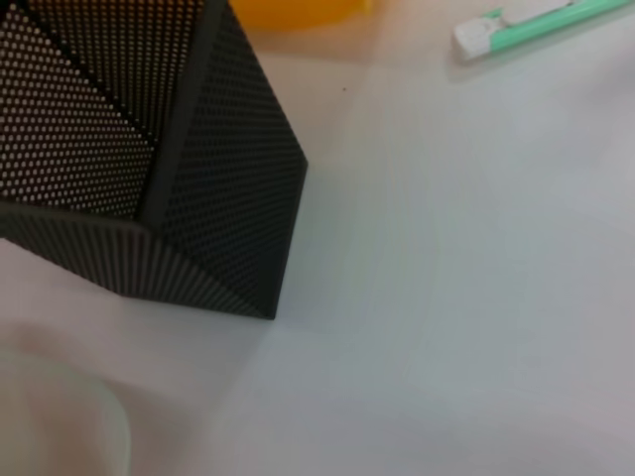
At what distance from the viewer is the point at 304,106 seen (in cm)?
26.6

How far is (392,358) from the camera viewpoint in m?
0.222

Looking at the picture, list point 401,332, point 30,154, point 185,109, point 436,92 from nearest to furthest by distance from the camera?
point 185,109, point 30,154, point 401,332, point 436,92

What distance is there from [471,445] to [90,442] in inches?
5.27

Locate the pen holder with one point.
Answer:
(150,178)

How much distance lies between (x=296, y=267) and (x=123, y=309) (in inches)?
2.93

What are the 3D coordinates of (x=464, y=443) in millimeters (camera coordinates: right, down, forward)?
(52, 69, 207)

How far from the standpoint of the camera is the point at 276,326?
9.26 inches

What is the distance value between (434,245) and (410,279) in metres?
0.016

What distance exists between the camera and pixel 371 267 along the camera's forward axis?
0.235m

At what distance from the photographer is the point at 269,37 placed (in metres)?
0.283

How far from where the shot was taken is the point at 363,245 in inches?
9.39

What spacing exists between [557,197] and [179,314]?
0.154 metres

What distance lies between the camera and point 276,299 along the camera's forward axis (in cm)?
23.6

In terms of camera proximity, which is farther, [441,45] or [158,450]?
[441,45]

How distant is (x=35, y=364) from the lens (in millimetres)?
192

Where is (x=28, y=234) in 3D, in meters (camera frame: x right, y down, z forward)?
(-0.080, -0.002, 0.173)

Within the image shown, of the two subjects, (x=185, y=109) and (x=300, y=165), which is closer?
(x=185, y=109)
